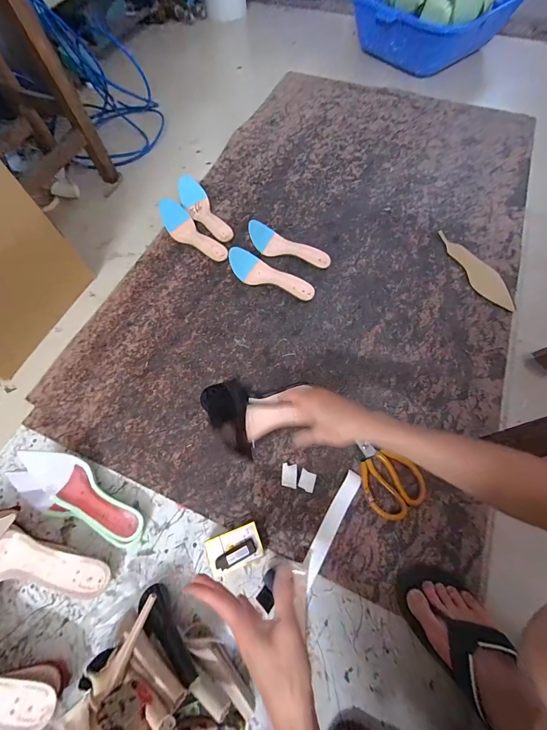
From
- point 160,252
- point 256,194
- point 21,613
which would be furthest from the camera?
point 256,194

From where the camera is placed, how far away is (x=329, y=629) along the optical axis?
1.560 ft

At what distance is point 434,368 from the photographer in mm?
643

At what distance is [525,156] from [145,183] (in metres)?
1.151

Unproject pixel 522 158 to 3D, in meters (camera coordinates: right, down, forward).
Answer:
(0.752, -0.624, 0.911)

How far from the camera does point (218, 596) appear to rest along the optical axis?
34.7 cm

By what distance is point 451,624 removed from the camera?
17.39 inches

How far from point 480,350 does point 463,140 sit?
30.75 inches

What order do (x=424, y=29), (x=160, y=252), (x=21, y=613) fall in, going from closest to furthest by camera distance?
(x=21, y=613) → (x=160, y=252) → (x=424, y=29)

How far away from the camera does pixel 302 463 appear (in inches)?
22.63

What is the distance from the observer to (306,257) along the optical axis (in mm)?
774

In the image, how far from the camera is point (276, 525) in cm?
53.1

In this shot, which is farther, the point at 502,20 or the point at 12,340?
the point at 502,20

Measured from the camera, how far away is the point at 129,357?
67.5cm

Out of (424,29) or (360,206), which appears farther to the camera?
(424,29)

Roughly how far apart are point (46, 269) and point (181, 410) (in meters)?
0.441

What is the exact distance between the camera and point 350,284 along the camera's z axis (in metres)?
0.743

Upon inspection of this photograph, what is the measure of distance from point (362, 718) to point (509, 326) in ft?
2.500

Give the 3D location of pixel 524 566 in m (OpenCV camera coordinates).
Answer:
(0.475, 0.381, 0.572)

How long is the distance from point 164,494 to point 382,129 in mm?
1253

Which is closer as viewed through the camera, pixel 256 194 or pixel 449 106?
pixel 256 194

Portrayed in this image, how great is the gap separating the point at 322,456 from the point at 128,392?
42.2 cm

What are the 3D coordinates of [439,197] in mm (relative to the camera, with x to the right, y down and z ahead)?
(475, -479, 865)
